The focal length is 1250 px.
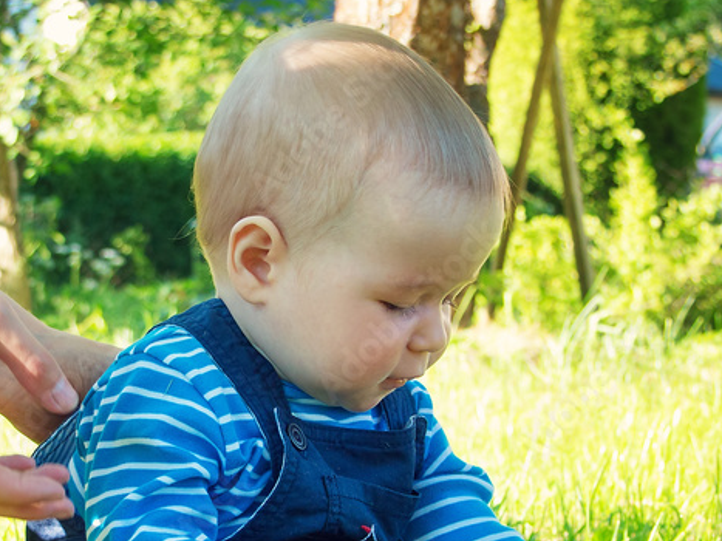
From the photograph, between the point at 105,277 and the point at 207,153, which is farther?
the point at 105,277

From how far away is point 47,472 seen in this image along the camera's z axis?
1.14 m

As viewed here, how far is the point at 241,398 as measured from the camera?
4.93 feet

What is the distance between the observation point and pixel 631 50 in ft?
34.9

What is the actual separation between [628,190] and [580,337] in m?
2.23

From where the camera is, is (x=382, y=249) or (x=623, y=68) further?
(x=623, y=68)

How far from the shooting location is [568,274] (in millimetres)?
6140

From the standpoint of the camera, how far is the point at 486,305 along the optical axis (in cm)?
562

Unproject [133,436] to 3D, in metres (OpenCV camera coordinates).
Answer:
(-0.26, 0.19, 1.42)

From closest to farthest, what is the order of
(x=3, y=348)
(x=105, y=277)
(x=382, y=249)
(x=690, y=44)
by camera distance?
(x=3, y=348) < (x=382, y=249) < (x=105, y=277) < (x=690, y=44)

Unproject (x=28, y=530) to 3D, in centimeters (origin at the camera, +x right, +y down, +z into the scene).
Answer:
(-45, 35, 162)

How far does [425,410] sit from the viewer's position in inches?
69.2

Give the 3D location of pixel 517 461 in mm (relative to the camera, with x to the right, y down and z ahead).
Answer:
(393, 485, 3186)

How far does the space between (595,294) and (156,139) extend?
8.31m

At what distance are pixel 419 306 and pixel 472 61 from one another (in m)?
3.64

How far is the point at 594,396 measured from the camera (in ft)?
13.4

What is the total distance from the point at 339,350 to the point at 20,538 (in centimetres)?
121

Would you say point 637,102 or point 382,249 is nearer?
point 382,249

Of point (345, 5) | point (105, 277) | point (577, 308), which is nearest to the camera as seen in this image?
point (345, 5)

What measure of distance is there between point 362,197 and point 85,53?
6.05 meters

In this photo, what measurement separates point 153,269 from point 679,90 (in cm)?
486

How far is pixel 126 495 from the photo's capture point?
1390 mm

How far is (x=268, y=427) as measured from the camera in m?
1.51
